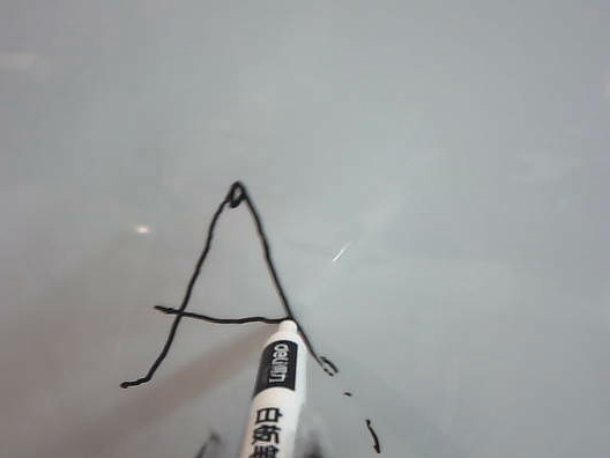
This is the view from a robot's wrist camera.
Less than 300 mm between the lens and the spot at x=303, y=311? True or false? true
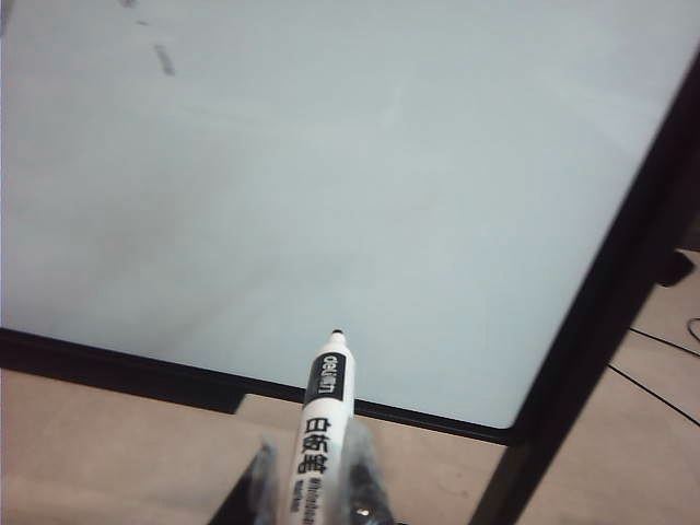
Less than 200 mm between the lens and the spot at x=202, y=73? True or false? false
